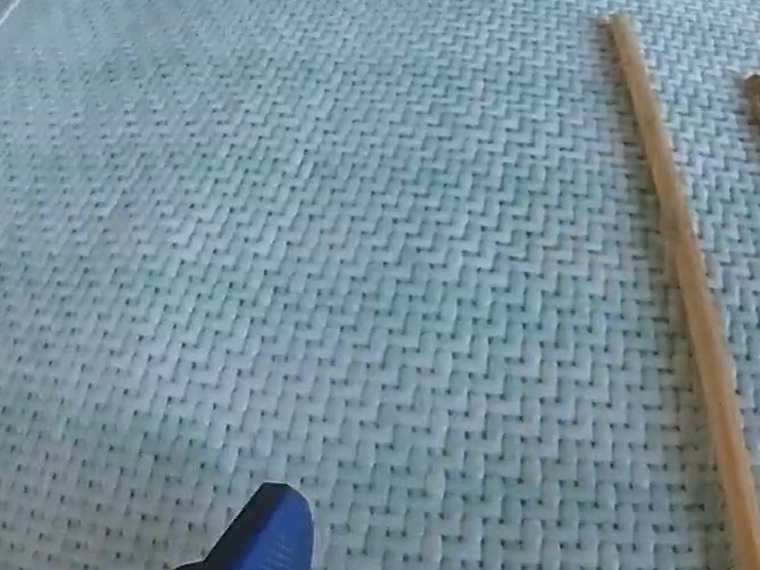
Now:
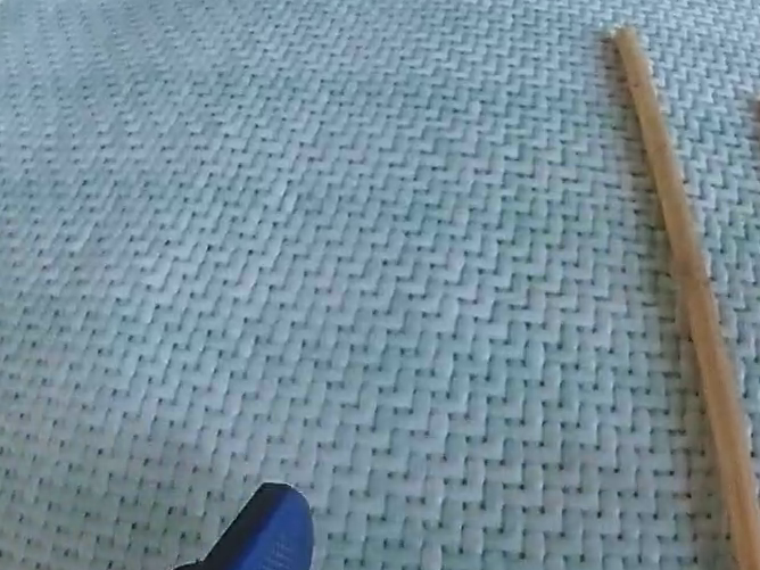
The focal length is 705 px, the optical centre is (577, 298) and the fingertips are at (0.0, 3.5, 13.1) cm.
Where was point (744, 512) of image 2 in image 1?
[730, 444]
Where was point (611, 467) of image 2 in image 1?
[603, 402]
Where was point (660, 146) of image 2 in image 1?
[650, 119]
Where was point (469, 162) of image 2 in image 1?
[472, 133]
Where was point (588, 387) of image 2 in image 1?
[583, 329]
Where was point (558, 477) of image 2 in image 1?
[554, 410]
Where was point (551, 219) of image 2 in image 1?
[548, 182]
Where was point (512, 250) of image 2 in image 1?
[512, 210]
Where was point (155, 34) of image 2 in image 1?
[176, 23]
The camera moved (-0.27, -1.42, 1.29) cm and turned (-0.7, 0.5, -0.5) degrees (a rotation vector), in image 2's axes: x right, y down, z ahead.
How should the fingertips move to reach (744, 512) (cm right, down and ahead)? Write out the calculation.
Match in image 1: (730, 444)
Lens distortion: too large to triangulate
Estimated depth ~ 13.7 cm
Right of the camera ~ 3.4 cm
Down from the camera ~ 4.4 cm
From the fingertips = (right, down, depth) - fingertips = (3.4, 4.4, 13.7) - (0.0, 3.5, 13.1) = (3.4, 0.9, 0.6) cm
Would closing now pinch that exact spot? maybe
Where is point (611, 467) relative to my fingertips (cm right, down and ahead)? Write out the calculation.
Match in image 1: (603, 402)
Lens distortion: small
Corrected for the turn = (603, 402) rotated by (0.7, -0.5, 0.5) degrees = (596, 393)
Disparity in y = 393 - 467 = -74 px
Pixels from centre = 393 - 298 = 95 px
Depth = (focal length * move down - pixels from centre * move ahead) / disparity = (705 * (-1.42) - 95 * 1.29) / (-74) = (-1001.1 - 122.55) / (-74) = -1123.65 / (-74) = 15.2 cm
Right of the camera = (x - centre x) * depth / focal length = (611 - 577) * 15.2 / 705 = 0.7 cm
Down from the camera = (y - centre y) * depth / focal length = (467 - 298) * 15.2 / 705 = 3.6 cm
From the fingertips = (right, down, depth) - fingertips = (0.7, 3.6, 15.2) - (0.0, 3.5, 13.1) = (0.7, 0.1, 2.1) cm
Would closing now pinch that exact spot? no
